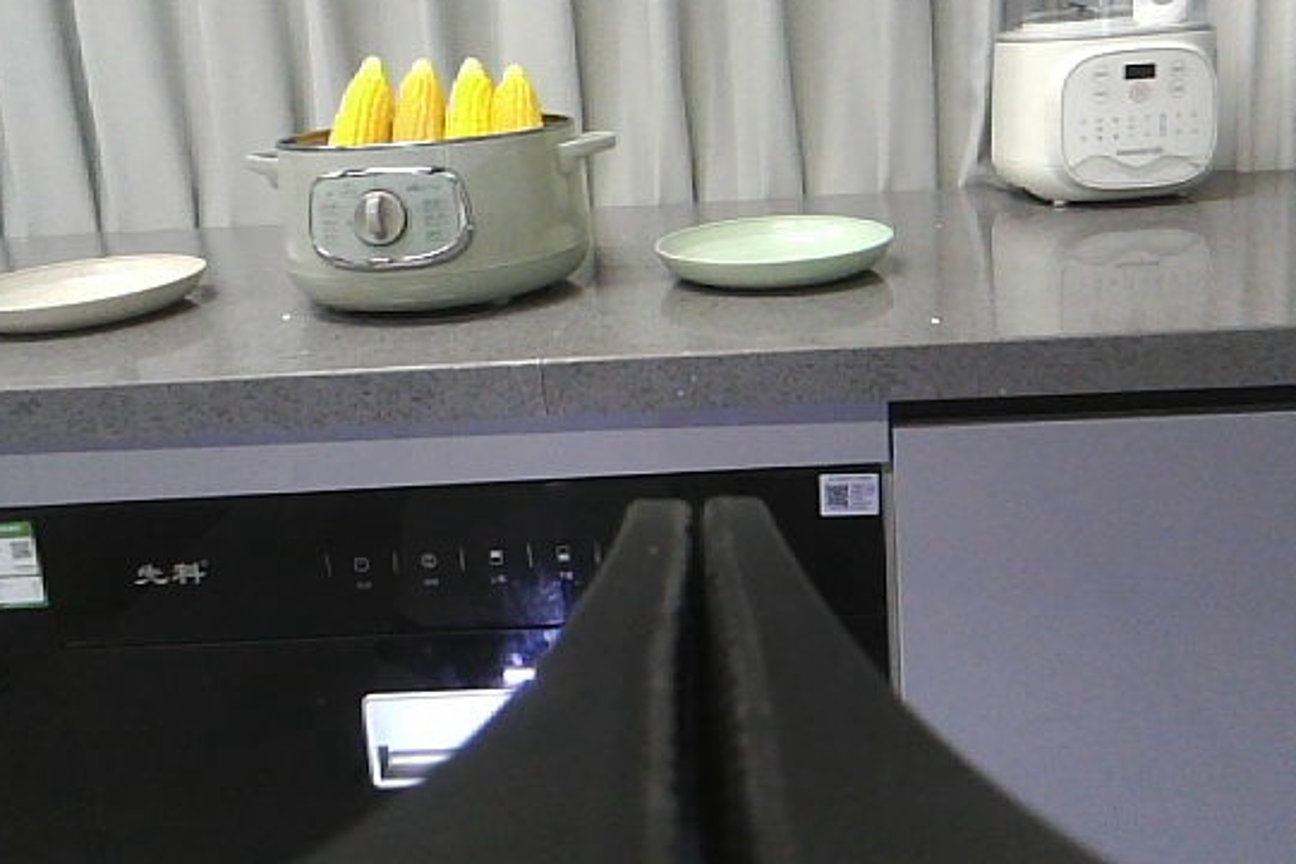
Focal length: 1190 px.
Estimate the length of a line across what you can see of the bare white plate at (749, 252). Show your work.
Physical size ≈ 19.0 cm
Edges: (657, 252), (882, 252)
Size in pixels = 882 - 657 = 225 px
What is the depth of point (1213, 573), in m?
0.797
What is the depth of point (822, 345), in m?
0.767
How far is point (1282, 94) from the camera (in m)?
1.313
